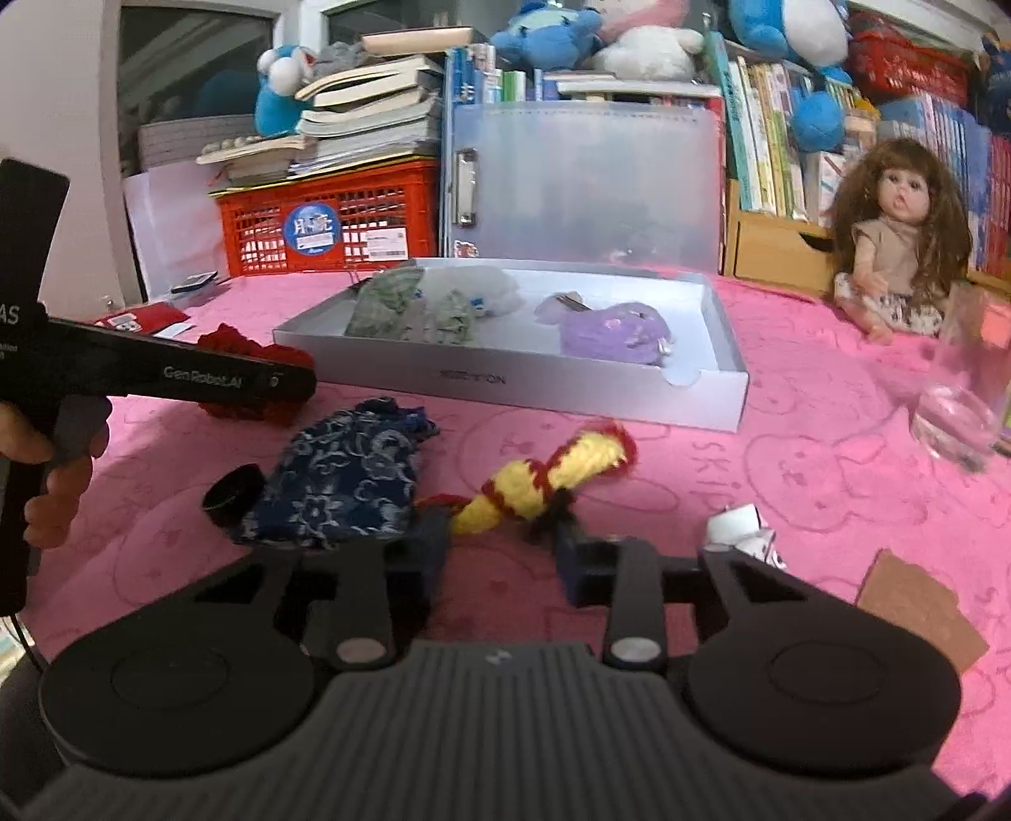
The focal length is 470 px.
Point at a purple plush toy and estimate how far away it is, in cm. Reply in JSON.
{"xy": [630, 331], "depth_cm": 27.7}
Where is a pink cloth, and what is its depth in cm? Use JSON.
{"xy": [826, 457], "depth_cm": 20.9}
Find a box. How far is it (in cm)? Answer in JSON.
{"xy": [514, 363], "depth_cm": 25.2}
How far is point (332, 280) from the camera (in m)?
0.58
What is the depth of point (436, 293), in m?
0.37
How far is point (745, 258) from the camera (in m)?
0.50
